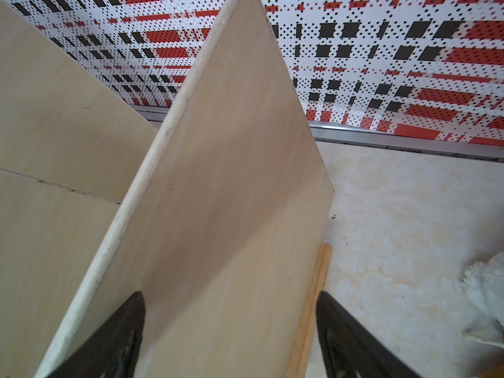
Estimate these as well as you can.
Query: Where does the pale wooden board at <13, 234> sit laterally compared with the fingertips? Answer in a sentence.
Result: Lining my fingers up with the pale wooden board at <13, 234> takes a sideways move of 21.3 cm to the left.
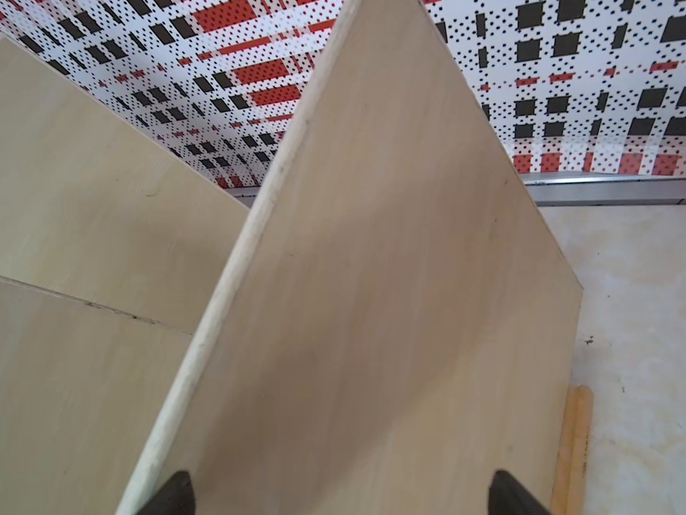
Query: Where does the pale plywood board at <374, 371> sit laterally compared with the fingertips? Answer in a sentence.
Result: Lining my fingers up with the pale plywood board at <374, 371> takes a sideways move of 1.5 cm to the right.
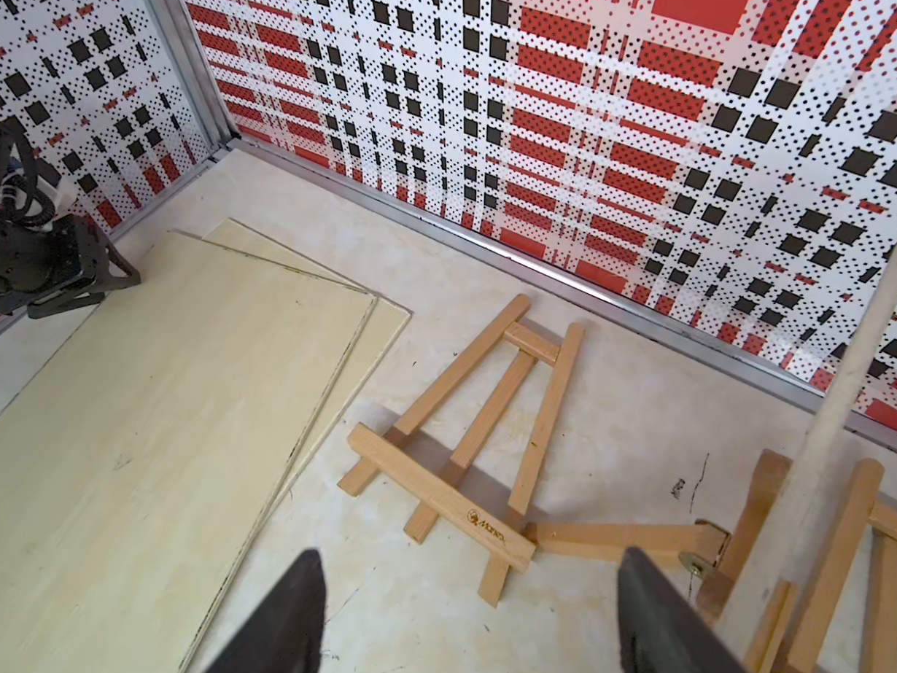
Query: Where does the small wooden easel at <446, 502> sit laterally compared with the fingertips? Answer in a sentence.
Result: Lining my fingers up with the small wooden easel at <446, 502> takes a sideways move of 1.7 cm to the left.
